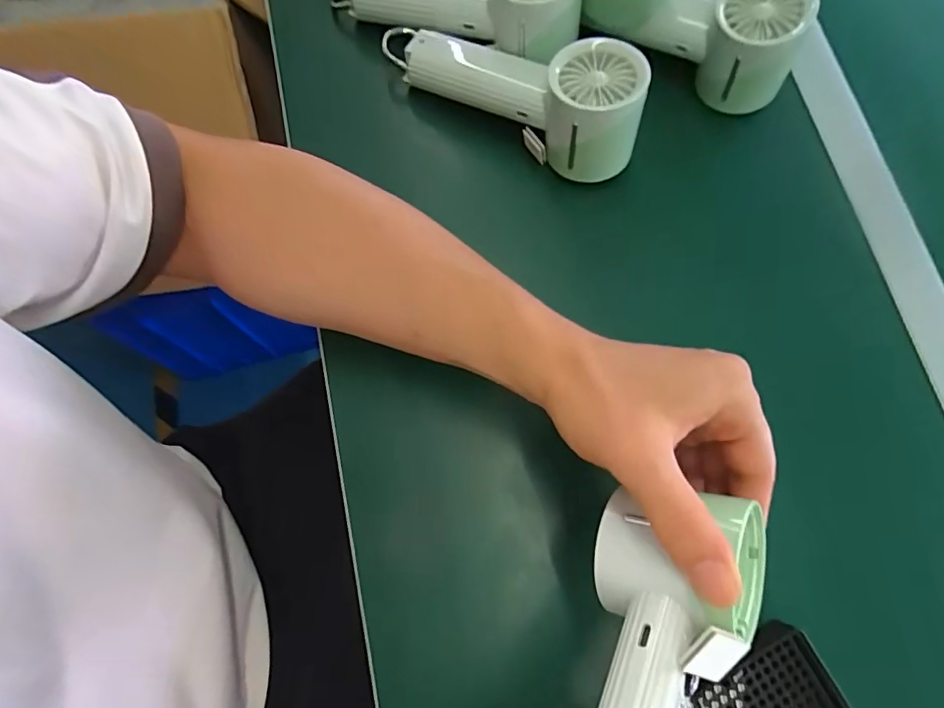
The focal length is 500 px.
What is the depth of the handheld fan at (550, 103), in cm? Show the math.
Endpoints: (384, 56), (650, 66)
Real size ≈ 18.1 cm
Size in pixels = √((650 − 384)² + (66 − 56)²) = 266 px
Distance from the camera = focal length × real size ÷ size in pixels = 500 × 18.1 ÷ 266 = 34.0 cm
